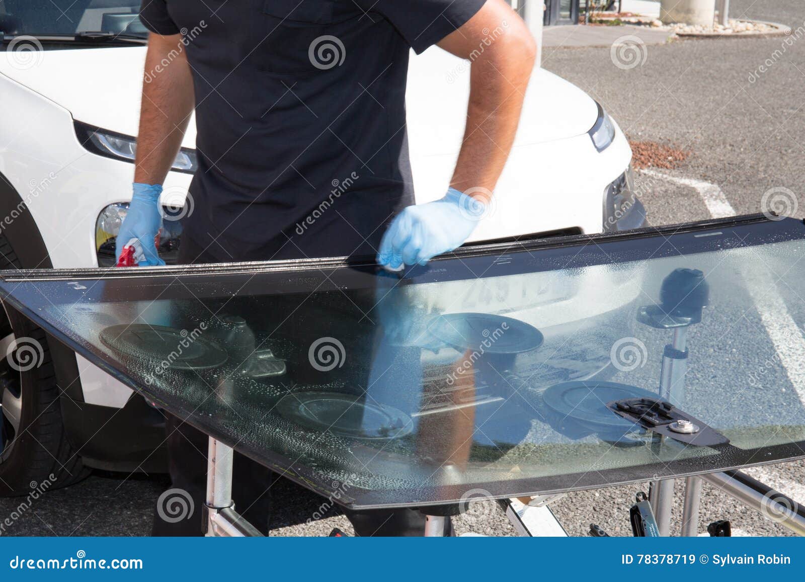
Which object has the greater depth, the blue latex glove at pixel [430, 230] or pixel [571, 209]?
pixel [571, 209]

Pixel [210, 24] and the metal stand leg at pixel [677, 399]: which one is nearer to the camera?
the metal stand leg at pixel [677, 399]

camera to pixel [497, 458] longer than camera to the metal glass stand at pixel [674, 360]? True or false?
false

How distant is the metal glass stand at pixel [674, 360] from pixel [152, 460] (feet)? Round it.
approx. 4 ft

